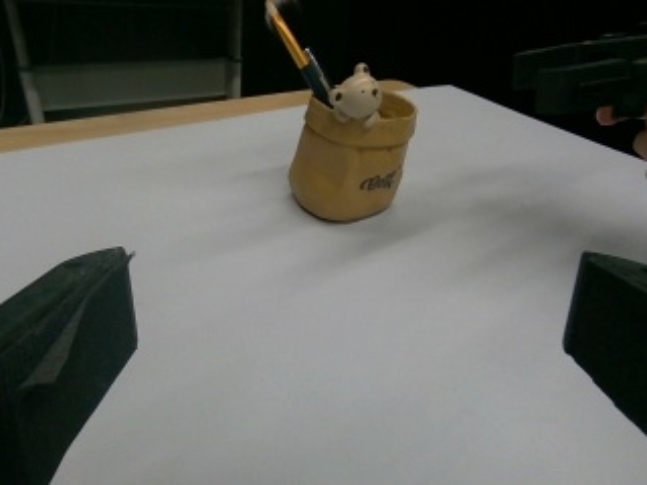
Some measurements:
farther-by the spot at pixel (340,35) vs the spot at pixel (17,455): 150 centimeters
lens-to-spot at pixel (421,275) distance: 28 centimeters
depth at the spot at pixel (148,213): 30 centimeters
